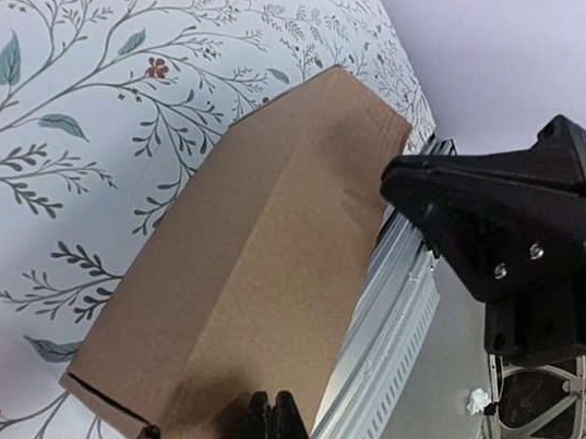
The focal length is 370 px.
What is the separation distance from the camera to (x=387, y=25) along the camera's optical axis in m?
0.55

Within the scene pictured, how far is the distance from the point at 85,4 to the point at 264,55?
149 mm

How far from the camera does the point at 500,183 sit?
113 millimetres

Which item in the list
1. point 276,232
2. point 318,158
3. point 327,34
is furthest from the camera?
point 327,34

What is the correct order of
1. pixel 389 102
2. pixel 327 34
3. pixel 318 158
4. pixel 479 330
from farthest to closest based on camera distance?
pixel 479 330, pixel 389 102, pixel 327 34, pixel 318 158

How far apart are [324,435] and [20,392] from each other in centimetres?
21.4

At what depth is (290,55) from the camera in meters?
0.31

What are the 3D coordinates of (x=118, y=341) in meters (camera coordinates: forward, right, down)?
(0.117, -0.062, 0.044)

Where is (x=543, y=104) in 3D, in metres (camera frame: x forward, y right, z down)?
(0.543, 0.452, -0.204)

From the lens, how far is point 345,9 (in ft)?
1.40

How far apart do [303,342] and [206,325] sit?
34mm

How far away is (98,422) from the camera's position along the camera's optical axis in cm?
13.8

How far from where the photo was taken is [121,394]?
0.302 ft

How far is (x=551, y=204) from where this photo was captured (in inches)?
4.19

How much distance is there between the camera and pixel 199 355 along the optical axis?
0.293 feet

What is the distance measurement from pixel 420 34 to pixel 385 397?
596mm

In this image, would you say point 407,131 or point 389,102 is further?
point 389,102

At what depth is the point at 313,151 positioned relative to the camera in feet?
0.46

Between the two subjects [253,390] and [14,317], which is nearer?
[253,390]

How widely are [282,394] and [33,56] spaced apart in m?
0.18

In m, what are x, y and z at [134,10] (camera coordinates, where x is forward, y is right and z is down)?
(0.190, -0.096, -0.130)

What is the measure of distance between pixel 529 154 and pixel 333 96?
3.41 inches

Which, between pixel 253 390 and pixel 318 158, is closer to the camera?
pixel 253 390
